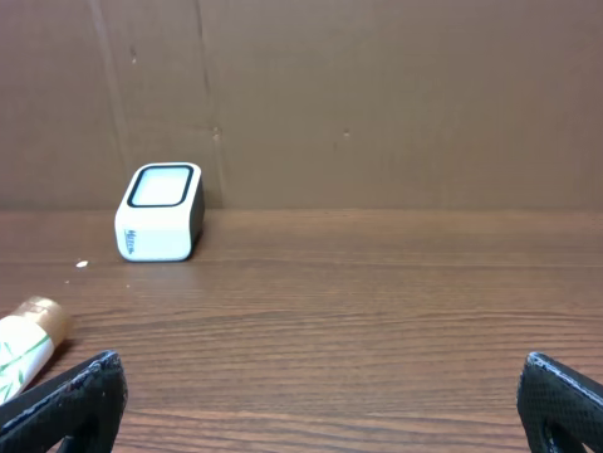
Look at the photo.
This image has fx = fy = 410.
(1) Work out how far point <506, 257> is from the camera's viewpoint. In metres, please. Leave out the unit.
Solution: 0.488
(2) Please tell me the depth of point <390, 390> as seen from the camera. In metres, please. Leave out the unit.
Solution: 0.315
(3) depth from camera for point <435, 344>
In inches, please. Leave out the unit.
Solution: 14.1
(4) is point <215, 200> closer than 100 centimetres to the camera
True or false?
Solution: true
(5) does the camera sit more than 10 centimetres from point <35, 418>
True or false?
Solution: false
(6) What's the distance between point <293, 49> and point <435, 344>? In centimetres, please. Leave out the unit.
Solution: 41.6
